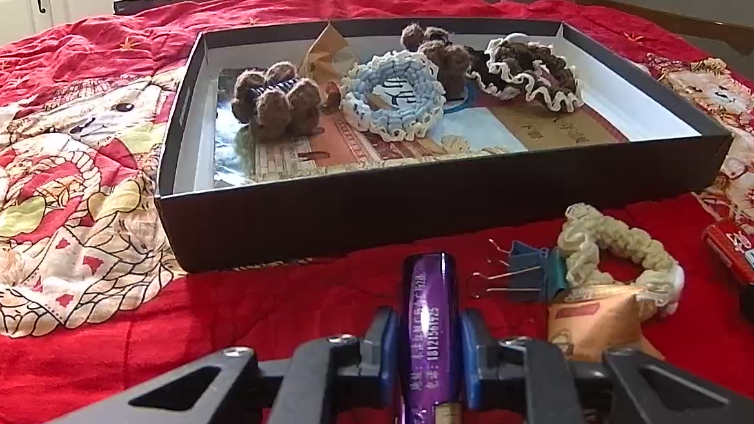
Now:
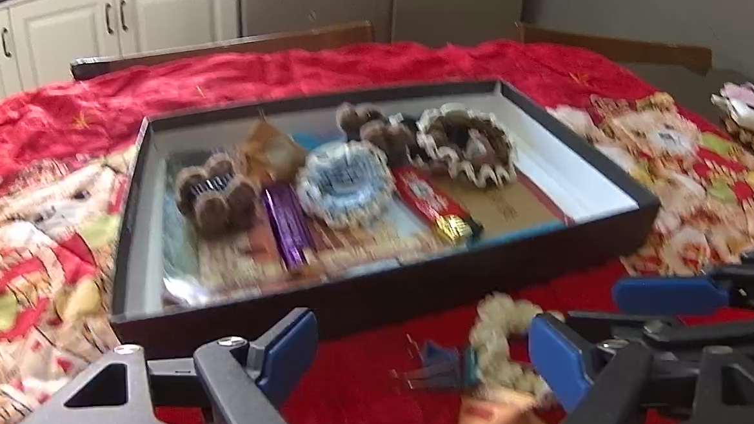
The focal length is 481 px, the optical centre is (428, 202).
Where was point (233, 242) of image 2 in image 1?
[293, 146]
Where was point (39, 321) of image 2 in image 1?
[68, 221]
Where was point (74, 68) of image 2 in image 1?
[117, 5]
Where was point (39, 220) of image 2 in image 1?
[76, 130]
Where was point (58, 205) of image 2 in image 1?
[98, 116]
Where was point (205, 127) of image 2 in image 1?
[260, 45]
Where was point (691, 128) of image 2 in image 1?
[745, 91]
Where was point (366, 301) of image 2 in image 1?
[446, 197]
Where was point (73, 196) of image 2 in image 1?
[115, 108]
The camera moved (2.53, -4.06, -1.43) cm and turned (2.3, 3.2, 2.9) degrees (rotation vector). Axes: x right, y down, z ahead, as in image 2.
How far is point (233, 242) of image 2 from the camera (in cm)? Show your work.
Match in image 1: (293, 146)
Lens distortion: too large to triangulate
Depth ≈ 27.2 cm
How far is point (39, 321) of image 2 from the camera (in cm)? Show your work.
Match in image 1: (68, 221)
Lens distortion: too large to triangulate
Depth ≈ 20.1 cm
